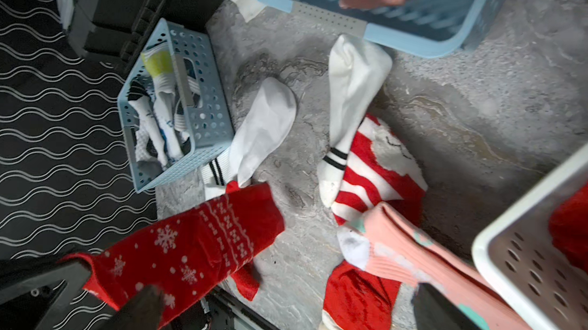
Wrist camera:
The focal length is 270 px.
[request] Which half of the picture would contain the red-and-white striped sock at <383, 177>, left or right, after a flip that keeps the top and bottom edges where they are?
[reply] left
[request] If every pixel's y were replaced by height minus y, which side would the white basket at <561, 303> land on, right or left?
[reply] right
